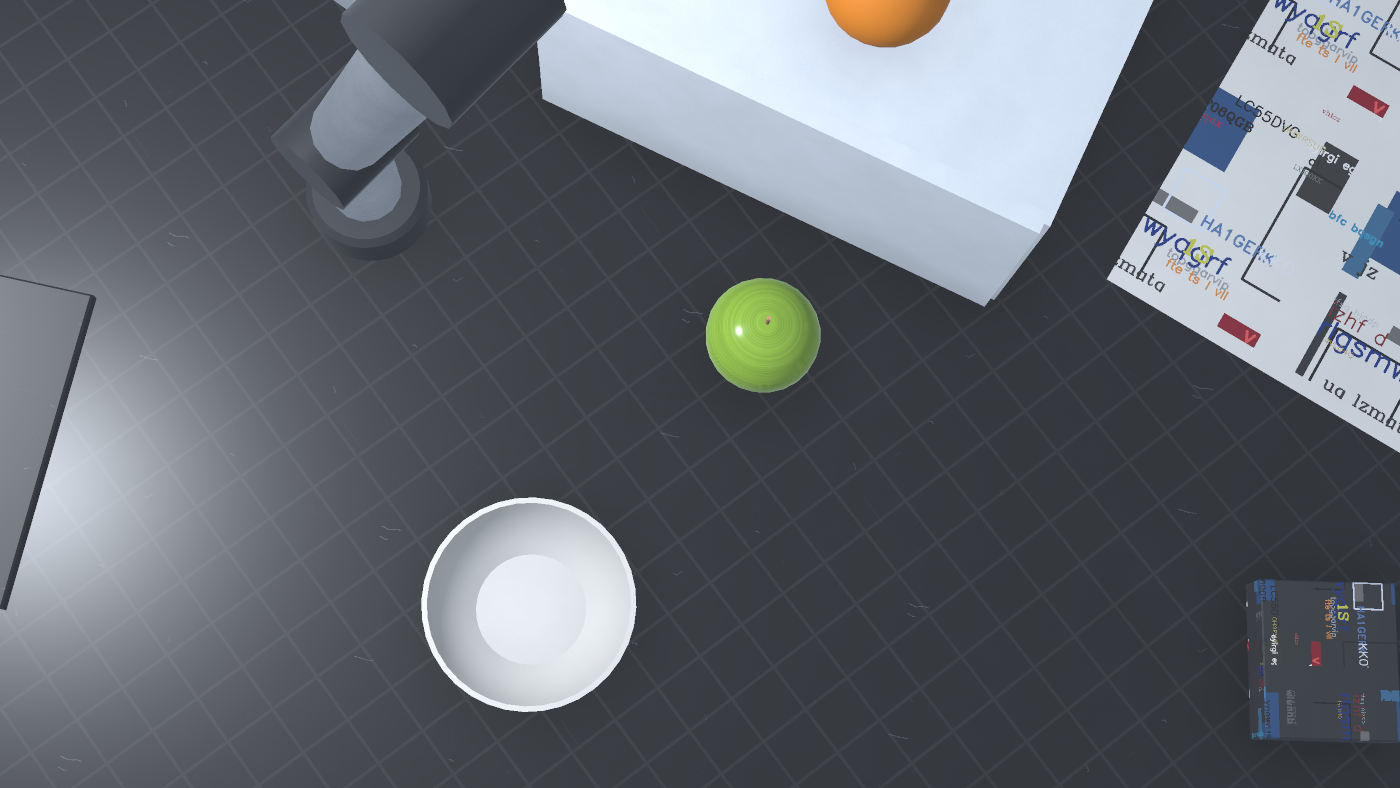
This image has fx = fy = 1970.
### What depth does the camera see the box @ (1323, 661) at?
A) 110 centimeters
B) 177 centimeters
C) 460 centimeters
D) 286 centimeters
A

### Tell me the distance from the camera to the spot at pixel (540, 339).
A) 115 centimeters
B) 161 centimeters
A

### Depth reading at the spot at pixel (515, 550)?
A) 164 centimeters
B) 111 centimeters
B

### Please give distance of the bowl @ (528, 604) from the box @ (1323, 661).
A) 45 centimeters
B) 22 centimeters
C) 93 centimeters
A

